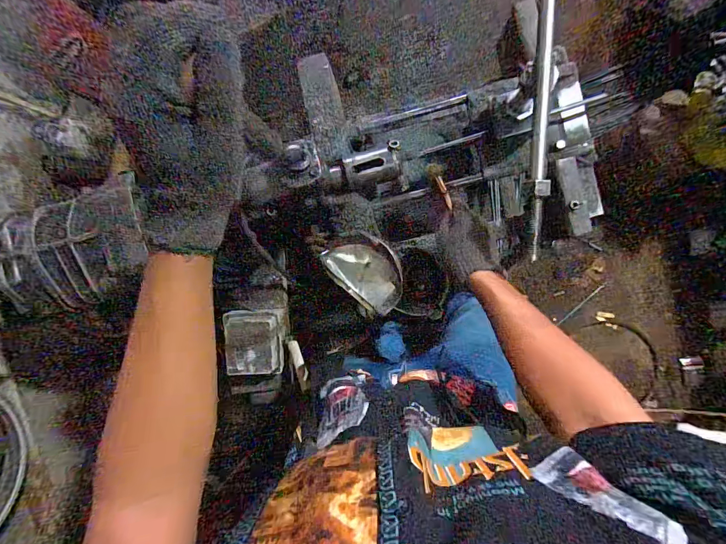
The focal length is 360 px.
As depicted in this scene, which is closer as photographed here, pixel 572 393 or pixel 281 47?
pixel 572 393

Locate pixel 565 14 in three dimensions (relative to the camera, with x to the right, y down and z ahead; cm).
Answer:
(76.4, -97.3, 133.5)

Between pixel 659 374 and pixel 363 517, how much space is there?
1547 millimetres

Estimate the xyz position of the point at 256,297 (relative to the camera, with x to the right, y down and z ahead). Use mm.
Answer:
(-215, 51, 722)

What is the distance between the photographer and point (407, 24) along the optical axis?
0.608 m

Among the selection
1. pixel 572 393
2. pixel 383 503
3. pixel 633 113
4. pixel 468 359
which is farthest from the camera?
pixel 633 113

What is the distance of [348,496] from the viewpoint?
26.1 cm

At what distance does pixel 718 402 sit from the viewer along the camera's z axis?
1.217m

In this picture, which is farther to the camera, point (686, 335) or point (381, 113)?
point (686, 335)

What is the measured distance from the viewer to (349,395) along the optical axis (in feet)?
1.613

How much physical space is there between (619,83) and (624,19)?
0.635ft

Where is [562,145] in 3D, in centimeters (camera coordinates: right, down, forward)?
(33.4, -21.3, 59.4)

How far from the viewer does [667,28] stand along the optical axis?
3.626 ft

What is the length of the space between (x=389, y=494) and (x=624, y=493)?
15.7 cm

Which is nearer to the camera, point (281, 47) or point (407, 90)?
point (281, 47)

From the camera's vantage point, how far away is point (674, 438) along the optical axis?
0.874 feet

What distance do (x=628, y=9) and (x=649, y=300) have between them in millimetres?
1002

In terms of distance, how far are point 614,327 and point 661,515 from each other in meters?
1.336

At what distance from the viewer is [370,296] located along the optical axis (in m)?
0.624

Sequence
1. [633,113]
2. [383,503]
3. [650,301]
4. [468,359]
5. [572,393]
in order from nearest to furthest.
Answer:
1. [383,503]
2. [572,393]
3. [468,359]
4. [633,113]
5. [650,301]

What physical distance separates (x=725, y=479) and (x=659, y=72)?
1.399m

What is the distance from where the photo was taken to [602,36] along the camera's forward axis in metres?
1.269

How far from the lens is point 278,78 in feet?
1.950
